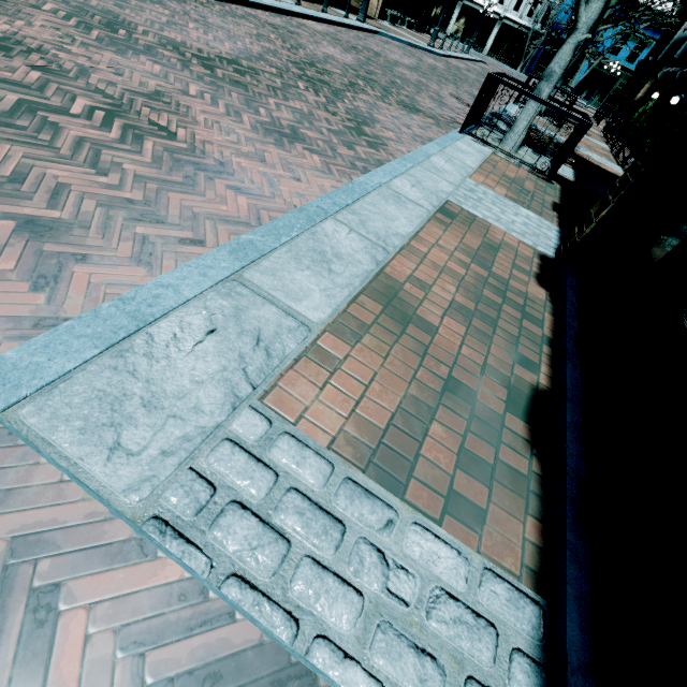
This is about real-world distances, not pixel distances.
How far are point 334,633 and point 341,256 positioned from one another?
7.31 ft

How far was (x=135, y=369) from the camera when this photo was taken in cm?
153

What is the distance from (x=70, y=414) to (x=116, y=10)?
7480 mm

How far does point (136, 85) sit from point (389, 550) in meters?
5.14

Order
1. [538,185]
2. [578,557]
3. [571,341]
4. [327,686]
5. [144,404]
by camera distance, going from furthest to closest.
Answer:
1. [538,185]
2. [571,341]
3. [578,557]
4. [144,404]
5. [327,686]

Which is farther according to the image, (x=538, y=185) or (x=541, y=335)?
(x=538, y=185)

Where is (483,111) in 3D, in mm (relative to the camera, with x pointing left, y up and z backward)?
(-3288, 5455, -8062)

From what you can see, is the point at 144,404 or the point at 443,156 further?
the point at 443,156

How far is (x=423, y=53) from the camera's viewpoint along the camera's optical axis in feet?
58.3

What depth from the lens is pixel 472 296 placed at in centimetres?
293

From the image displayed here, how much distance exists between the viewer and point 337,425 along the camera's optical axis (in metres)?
1.69

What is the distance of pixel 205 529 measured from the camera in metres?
1.22

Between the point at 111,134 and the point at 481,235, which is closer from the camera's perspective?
the point at 111,134

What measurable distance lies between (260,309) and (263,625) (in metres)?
1.44

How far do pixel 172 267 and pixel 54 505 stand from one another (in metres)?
1.43

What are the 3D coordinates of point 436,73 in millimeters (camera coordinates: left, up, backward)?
(-3708, 10782, -13719)

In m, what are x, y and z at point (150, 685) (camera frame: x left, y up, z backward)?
(0.59, -1.04, -1.04)

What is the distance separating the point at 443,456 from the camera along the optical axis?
1.76 metres

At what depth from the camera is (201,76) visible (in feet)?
15.5

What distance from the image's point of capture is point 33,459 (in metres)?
1.32

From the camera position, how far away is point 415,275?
2850 mm

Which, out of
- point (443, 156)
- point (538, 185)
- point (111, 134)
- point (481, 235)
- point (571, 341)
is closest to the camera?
point (571, 341)

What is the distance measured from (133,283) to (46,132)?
1883 mm
